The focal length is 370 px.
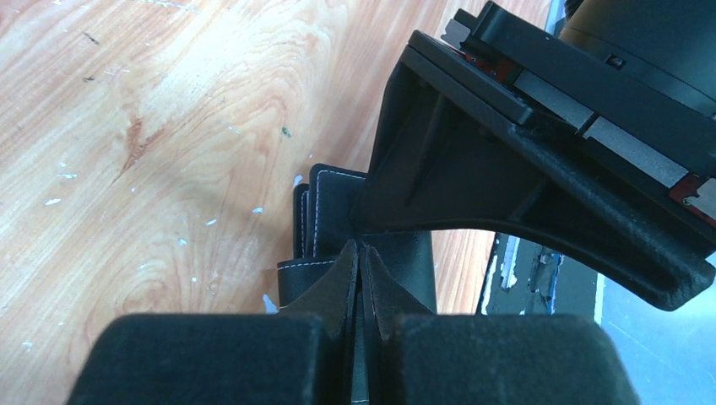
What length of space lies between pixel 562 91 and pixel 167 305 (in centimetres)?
15.3

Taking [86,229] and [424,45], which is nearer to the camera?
[424,45]

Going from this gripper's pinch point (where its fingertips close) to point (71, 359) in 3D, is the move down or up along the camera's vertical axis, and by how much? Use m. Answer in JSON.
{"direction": "down", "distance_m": 0.034}

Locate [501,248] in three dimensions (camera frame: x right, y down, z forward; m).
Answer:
(0.096, 0.030, 0.254)

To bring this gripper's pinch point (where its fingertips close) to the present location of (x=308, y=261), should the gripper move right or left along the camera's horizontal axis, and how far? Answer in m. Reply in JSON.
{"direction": "left", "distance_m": 0.023}

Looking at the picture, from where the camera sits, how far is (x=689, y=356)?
362 mm

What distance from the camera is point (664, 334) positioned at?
347mm

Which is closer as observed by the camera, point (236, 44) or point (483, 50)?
point (483, 50)

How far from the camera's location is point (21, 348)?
0.386 ft

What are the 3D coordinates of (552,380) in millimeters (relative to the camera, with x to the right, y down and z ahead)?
(16, 15, 31)

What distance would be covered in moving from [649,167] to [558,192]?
2.0 centimetres

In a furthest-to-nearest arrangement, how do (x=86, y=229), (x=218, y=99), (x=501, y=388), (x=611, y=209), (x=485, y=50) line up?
(x=218, y=99)
(x=86, y=229)
(x=485, y=50)
(x=611, y=209)
(x=501, y=388)

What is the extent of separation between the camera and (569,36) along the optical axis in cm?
10.7

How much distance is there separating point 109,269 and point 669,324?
46.3 centimetres

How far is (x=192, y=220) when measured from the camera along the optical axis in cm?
15.4

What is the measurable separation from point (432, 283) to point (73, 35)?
192mm

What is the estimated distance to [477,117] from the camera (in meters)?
0.100

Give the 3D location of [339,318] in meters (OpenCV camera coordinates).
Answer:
(-0.005, 0.024, 0.077)

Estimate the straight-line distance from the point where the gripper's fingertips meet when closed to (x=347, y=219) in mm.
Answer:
25

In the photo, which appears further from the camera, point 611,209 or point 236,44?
point 236,44

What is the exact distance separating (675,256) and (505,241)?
0.629ft

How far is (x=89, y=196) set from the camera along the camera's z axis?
0.136 meters

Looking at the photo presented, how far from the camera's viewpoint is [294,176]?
0.601 ft

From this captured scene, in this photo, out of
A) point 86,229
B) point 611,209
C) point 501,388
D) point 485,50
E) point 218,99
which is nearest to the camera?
point 501,388

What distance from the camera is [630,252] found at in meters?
0.081

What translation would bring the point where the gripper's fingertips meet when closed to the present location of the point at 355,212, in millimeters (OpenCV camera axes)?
(-3, -16, 17)
